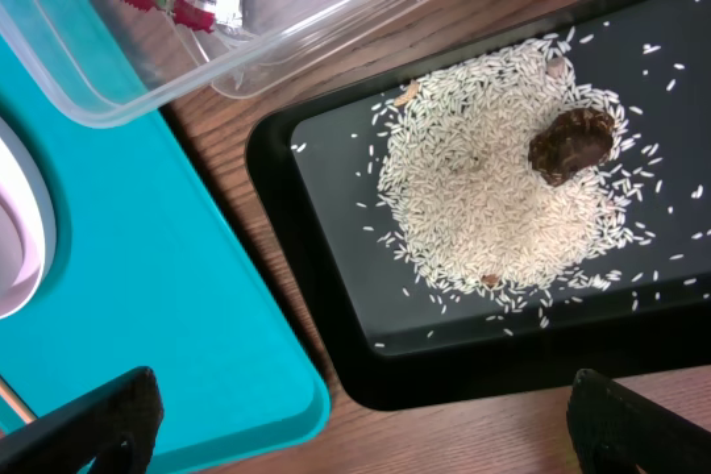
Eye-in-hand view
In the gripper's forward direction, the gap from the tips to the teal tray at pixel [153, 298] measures 19 cm.
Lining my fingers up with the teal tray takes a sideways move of 15 cm to the left.
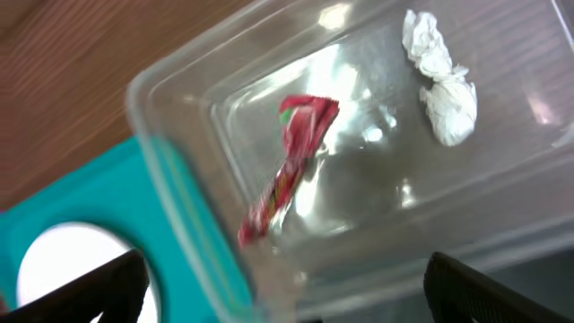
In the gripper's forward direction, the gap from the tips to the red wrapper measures 17 cm.
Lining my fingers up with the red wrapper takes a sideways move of 2 cm to the right.
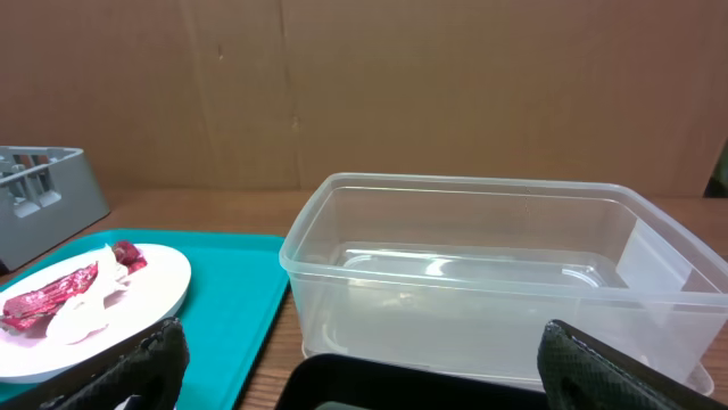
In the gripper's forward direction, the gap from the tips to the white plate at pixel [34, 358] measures 15 cm.
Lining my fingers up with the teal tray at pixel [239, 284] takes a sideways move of 14 cm to the left.
